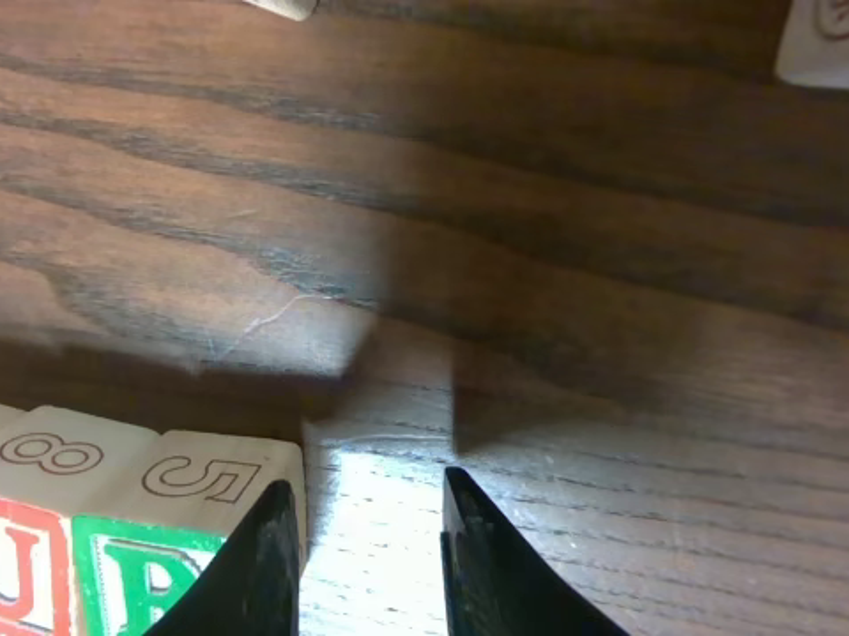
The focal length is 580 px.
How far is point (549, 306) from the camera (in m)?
0.10
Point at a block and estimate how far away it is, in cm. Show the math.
Pixel: (152, 529)
Edge pixels: (77, 567), (302, 468)
Apparent size = √((302 − 77)² + (567 − 468)²) = 246 px
Actual size ≈ 4.1 cm
Depth = focal length × actual size / apparent size = 580 × 4.1 / 246 = 9.7 cm
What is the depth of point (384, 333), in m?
0.10
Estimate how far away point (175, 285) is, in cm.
10.9
